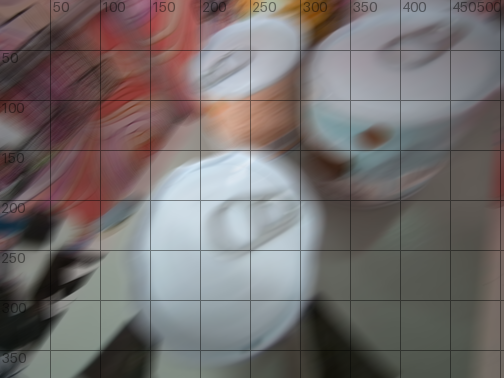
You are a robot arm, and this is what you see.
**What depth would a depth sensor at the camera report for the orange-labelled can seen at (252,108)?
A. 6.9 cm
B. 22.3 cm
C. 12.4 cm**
C.

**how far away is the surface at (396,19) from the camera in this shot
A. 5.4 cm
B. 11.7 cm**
B.

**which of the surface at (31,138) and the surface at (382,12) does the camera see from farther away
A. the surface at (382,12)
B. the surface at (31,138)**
B.

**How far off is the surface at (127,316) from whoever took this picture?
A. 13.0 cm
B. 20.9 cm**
A.

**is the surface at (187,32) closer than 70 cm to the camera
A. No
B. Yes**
B.

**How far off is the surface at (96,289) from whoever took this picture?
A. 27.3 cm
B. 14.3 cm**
B.

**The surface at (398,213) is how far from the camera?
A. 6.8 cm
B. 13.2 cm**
B.

